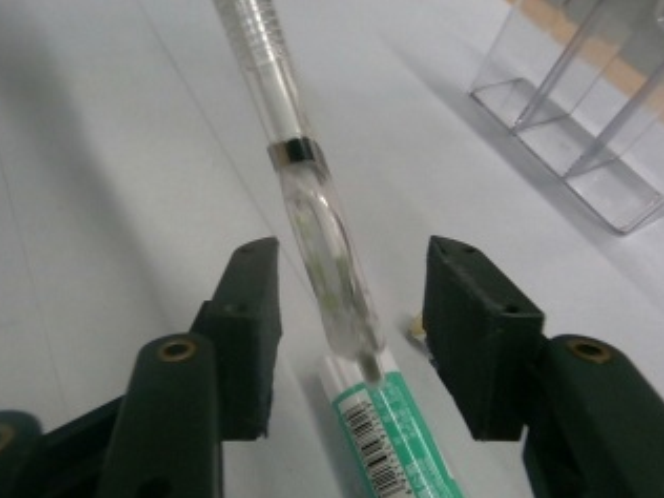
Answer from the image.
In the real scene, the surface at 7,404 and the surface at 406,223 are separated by 17 cm, point to point.
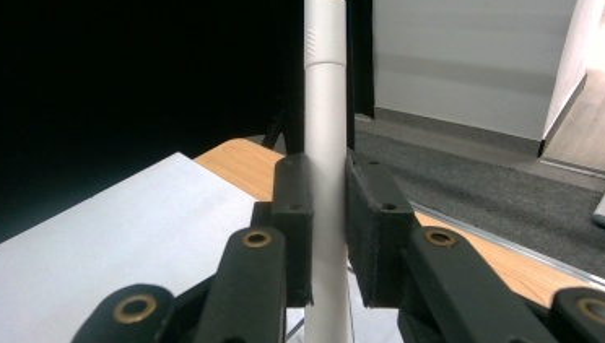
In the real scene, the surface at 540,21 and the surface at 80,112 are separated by 138 cm, point to point.
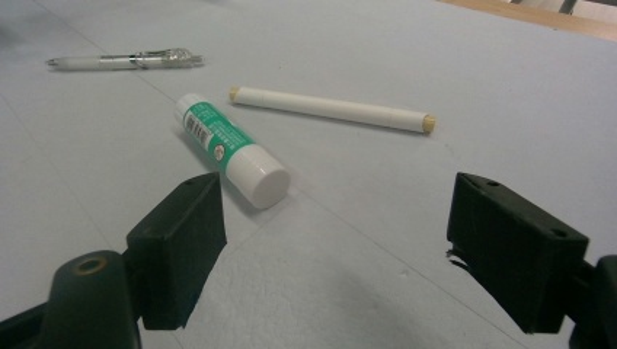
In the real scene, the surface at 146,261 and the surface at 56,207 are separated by 16 cm, point to point.
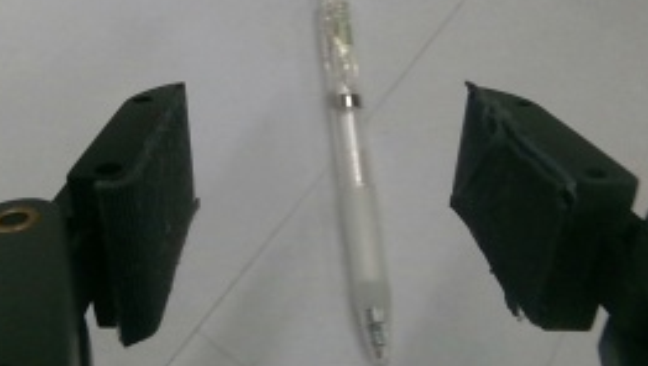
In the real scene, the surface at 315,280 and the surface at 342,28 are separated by 10 cm, point to point.
